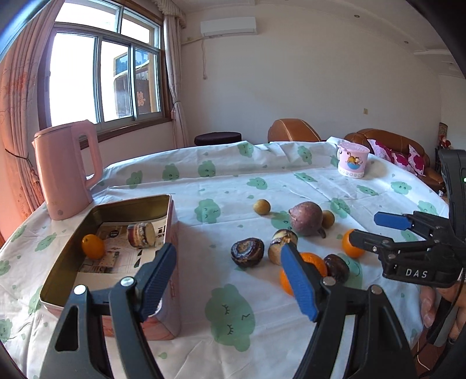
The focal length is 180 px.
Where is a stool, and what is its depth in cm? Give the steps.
Position in the image: (215, 137)
Edge pixels: (194, 140), (241, 136)
Size in the image = √((241 - 194)² + (140 - 136)²) = 47 px
Physical size ≈ 57.3 cm
Depth = focal length · physical size / size in the image = 180 · 57.3 / 47 = 219.4 cm
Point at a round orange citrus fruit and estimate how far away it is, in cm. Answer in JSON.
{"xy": [93, 246], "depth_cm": 18.1}
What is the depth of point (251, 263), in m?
0.177
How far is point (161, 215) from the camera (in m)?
0.280
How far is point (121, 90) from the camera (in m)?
1.300
